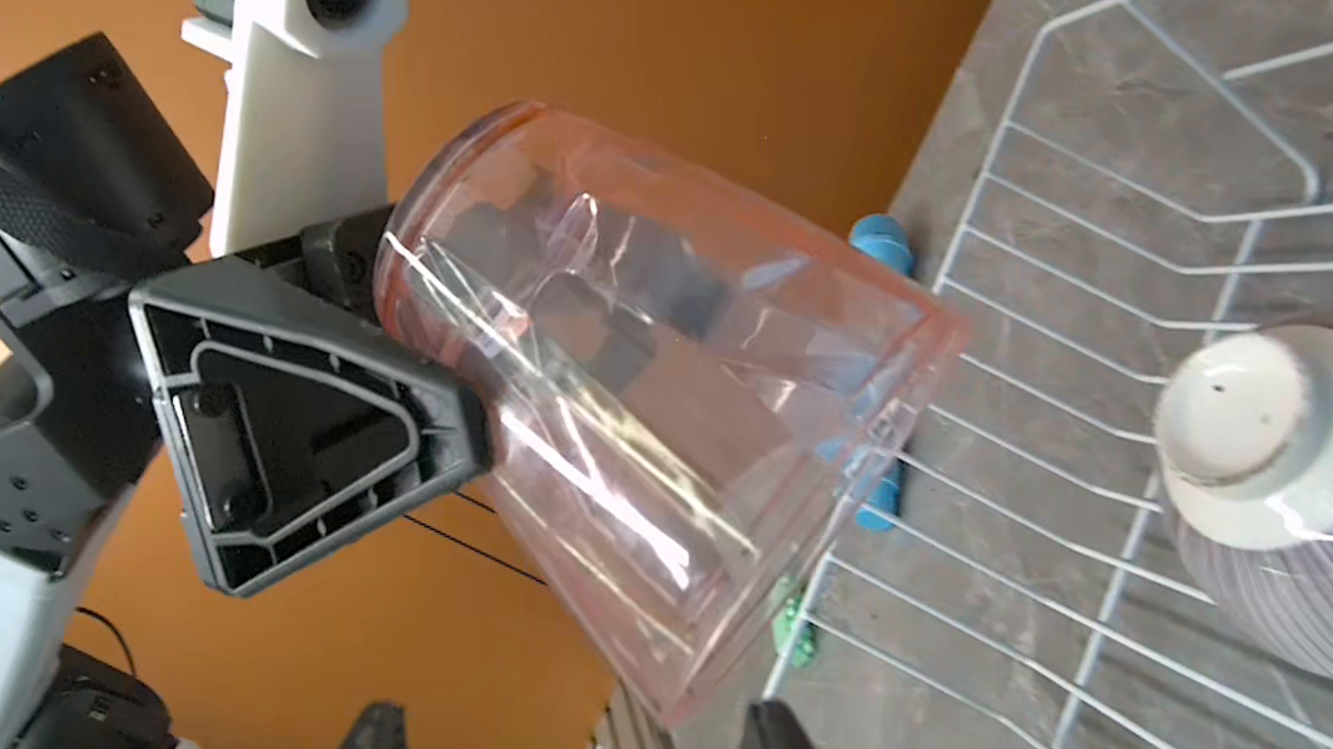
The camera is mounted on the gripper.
width check, the pink tumbler vs 200 mm: is it wider
no
Estimate the camera's range to the pink tumbler.
approx. 128 mm
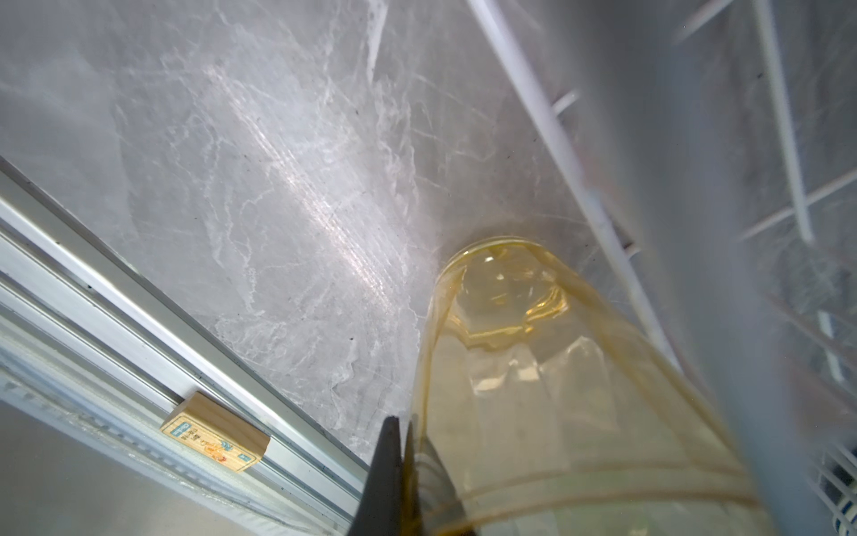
width check, the wooden block vs 70 mm: is it wider
no
Estimate the camera's range to the wooden block.
approx. 188 mm
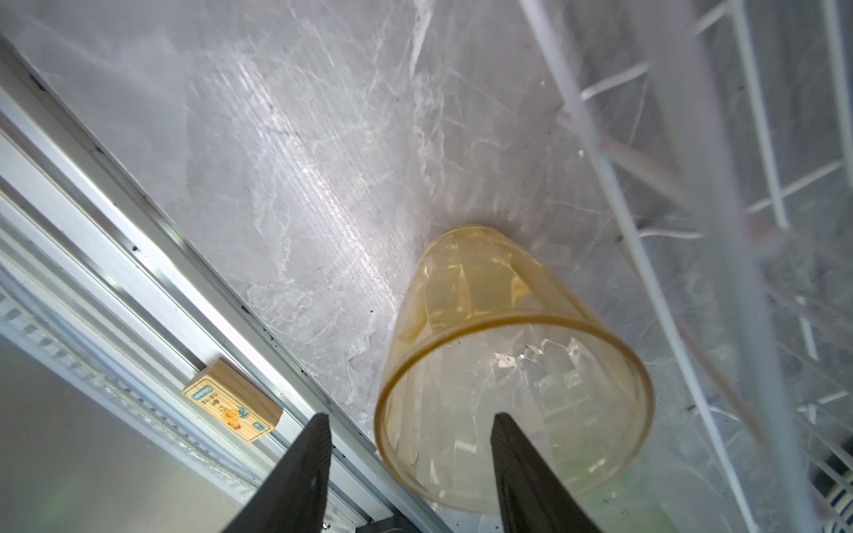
Estimate the camera's range to the small wooden block.
approx. 198 mm
